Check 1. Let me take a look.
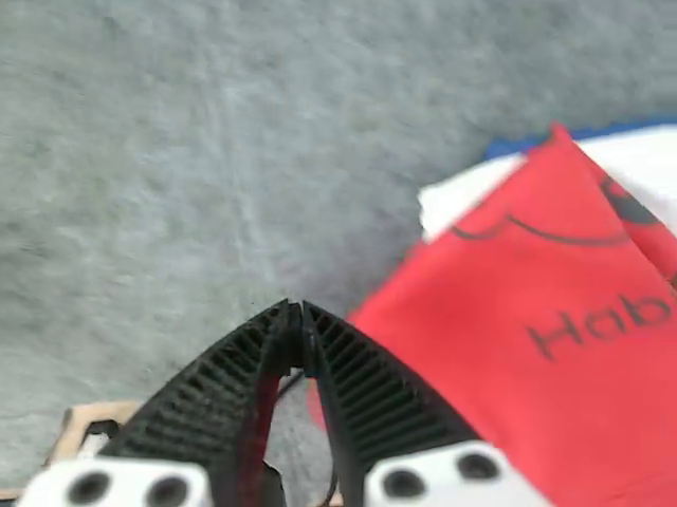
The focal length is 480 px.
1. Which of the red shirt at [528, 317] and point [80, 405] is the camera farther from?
point [80, 405]
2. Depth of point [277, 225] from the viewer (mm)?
233mm
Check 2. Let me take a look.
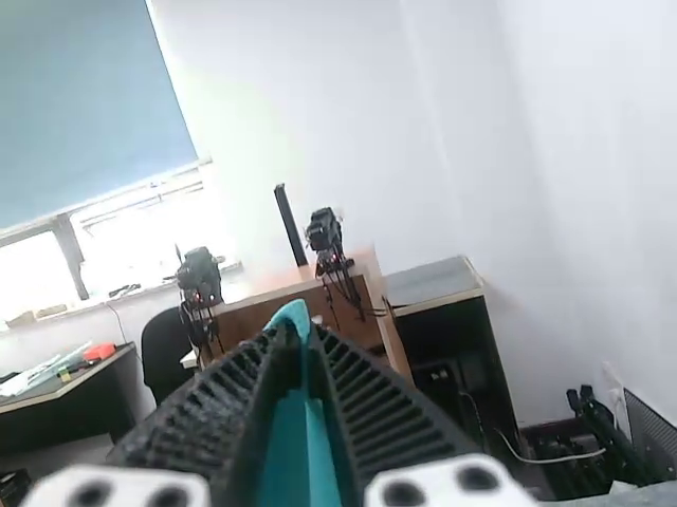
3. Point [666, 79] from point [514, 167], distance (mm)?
632mm
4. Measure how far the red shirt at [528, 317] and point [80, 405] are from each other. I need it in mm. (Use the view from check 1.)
242mm
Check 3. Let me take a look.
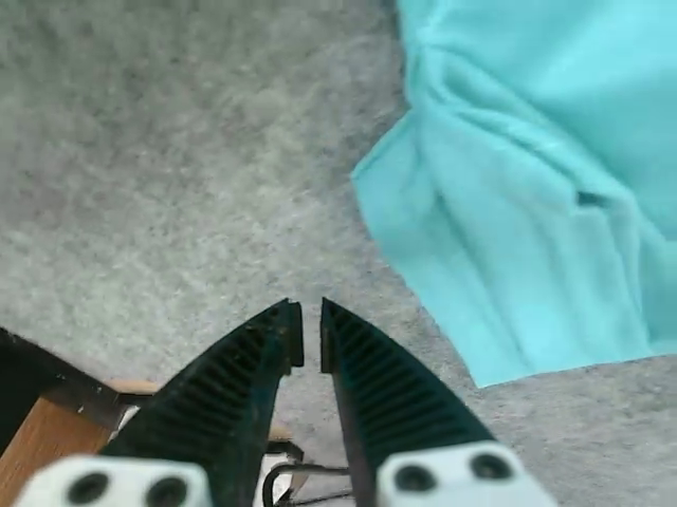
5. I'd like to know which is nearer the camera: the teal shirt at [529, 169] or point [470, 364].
the teal shirt at [529, 169]
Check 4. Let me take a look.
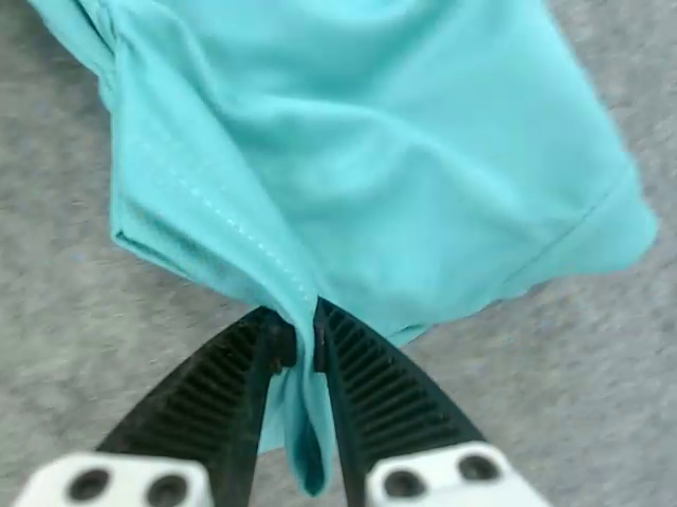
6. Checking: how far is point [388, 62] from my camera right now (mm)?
158mm
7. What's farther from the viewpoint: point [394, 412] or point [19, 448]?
point [19, 448]
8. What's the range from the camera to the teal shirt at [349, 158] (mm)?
166mm
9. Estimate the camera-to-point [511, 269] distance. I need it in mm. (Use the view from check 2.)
1407mm
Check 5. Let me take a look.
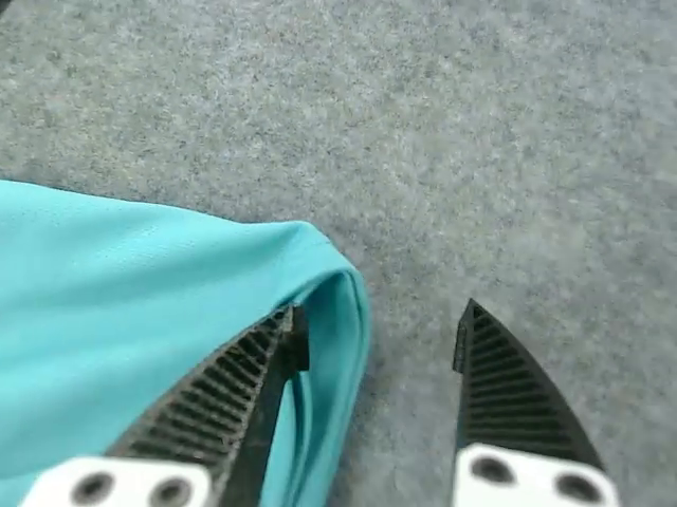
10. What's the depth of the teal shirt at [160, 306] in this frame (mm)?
164mm
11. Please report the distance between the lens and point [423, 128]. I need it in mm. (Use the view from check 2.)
1380mm
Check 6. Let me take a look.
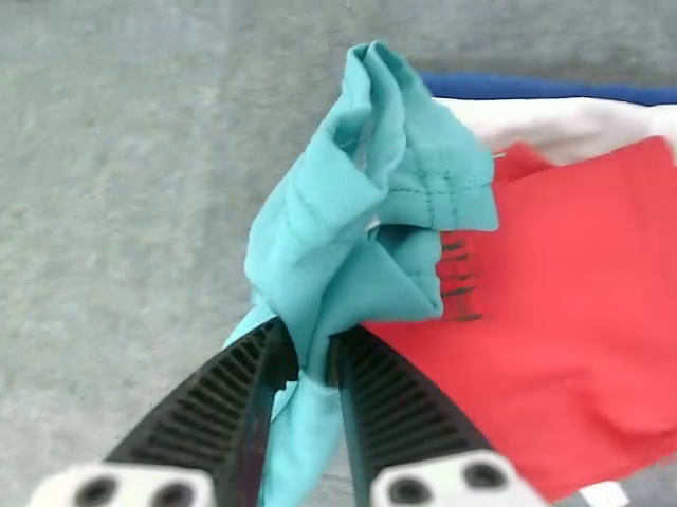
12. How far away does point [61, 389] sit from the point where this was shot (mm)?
355mm
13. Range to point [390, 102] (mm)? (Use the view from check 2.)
1378mm
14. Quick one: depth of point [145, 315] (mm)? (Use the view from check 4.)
179mm
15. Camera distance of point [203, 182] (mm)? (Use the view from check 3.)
150mm
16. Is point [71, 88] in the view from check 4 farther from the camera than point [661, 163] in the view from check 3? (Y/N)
Y
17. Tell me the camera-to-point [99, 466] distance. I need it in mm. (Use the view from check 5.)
75mm
